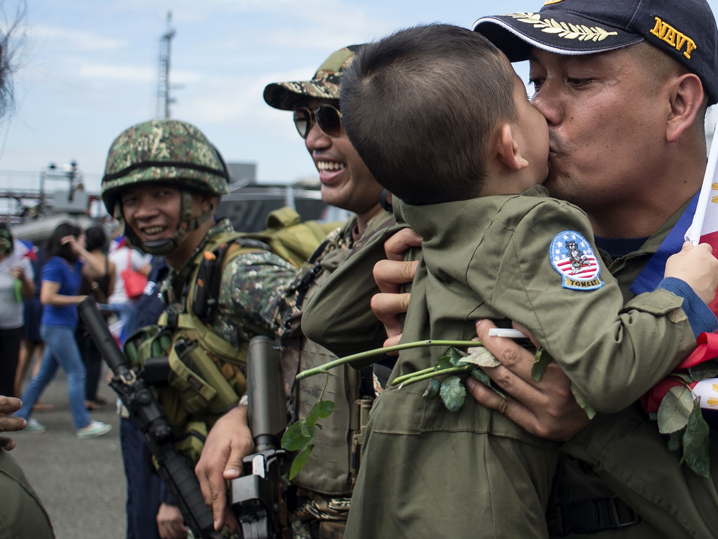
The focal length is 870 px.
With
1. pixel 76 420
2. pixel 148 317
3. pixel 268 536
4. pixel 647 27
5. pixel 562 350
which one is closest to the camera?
pixel 562 350

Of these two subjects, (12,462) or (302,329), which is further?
(302,329)

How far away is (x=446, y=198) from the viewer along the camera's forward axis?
1.73 metres

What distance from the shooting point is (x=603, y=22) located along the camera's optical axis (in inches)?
74.1

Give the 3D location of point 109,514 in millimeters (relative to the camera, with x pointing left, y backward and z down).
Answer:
(2048, -7373, 2026)

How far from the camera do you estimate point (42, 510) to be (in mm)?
1660

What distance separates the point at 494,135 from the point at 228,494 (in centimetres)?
161

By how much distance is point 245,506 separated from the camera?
251 centimetres

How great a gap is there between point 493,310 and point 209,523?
1.89 metres

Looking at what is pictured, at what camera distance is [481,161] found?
169 centimetres

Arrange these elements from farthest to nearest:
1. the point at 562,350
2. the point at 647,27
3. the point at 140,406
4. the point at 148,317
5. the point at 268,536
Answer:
the point at 148,317
the point at 140,406
the point at 268,536
the point at 647,27
the point at 562,350

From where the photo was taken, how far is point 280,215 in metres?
4.19

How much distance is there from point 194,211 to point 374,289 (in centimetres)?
210

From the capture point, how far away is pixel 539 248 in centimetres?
155

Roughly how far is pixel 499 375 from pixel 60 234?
987 cm

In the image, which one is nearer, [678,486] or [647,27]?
[678,486]

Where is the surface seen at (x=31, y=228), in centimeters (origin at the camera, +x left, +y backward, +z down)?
(870, -2409, -109)

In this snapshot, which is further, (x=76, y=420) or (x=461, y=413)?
(x=76, y=420)

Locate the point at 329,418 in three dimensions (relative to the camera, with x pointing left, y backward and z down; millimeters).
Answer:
(83, -2562, 437)

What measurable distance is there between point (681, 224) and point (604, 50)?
411 mm

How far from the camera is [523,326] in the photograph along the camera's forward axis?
1.54 metres

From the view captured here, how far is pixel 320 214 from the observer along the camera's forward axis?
15372 mm

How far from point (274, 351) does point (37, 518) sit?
1.29 m
